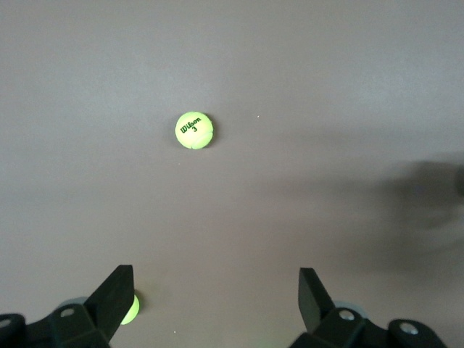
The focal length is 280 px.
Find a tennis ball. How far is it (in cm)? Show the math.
Location: (193, 127)
Edges: (175, 130), (212, 130)
Span in the image = 212 - 175 = 37 px
Physical span ≈ 6.6 cm
Distance = focal length * physical span / span in the image = 280 * 6.6 / 37 = 49.9 cm
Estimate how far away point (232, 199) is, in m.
0.581
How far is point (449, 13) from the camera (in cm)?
49.5
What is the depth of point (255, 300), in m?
0.629
